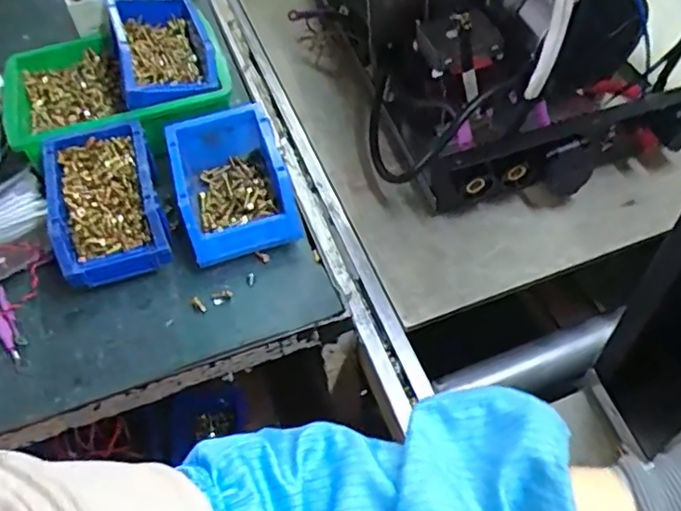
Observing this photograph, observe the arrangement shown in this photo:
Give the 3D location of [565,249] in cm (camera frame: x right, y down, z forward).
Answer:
(22.6, -0.6, 60.9)

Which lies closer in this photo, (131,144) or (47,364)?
(47,364)

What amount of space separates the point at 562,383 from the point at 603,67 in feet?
1.195

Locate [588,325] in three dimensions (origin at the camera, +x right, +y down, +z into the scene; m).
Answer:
(0.239, 0.067, 0.586)

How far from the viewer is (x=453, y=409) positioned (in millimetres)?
336

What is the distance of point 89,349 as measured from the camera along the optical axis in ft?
1.829

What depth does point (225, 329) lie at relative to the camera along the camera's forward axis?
0.567m

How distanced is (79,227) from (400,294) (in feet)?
1.059

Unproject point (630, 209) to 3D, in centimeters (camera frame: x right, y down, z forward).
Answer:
(30.5, -4.8, 63.7)

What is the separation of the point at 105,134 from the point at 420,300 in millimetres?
378

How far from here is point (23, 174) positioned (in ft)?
2.187

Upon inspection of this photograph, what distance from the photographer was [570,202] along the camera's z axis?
0.648m

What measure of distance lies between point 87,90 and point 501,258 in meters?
0.529

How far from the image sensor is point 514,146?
1.915ft

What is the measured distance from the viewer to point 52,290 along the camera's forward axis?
589 mm

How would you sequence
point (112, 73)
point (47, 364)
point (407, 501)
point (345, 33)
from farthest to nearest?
point (345, 33) → point (112, 73) → point (47, 364) → point (407, 501)

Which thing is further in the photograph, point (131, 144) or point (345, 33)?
point (345, 33)

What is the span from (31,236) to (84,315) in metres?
0.109

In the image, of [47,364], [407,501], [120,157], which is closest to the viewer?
[407,501]

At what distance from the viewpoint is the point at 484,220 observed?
654 millimetres

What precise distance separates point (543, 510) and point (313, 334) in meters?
0.322

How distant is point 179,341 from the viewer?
56.7 cm

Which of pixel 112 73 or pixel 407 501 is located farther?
pixel 112 73
